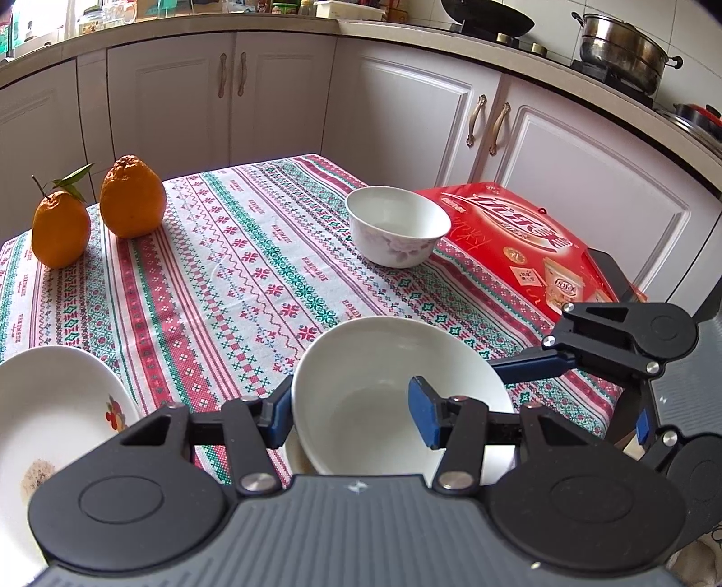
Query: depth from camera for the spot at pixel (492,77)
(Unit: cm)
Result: The spot at pixel (492,77) has a depth from the camera of 61.4 cm.
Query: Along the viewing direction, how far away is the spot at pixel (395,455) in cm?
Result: The distance from the camera to the spot at pixel (395,455) is 15.2 cm.
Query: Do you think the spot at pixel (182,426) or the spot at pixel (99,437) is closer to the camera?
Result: Checking the spot at pixel (182,426) against the spot at pixel (99,437), the one with less depth is the spot at pixel (182,426).
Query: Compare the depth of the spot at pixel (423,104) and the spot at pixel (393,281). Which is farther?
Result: Between the spot at pixel (423,104) and the spot at pixel (393,281), the one lying at greater depth is the spot at pixel (423,104).
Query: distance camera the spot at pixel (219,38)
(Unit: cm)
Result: Seen from the camera, the spot at pixel (219,38) lies at a depth of 67.0 cm.
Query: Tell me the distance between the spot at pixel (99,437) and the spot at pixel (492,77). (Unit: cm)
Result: Measured in 3D, the distance from the spot at pixel (99,437) to the spot at pixel (492,77) is 91.0 cm.
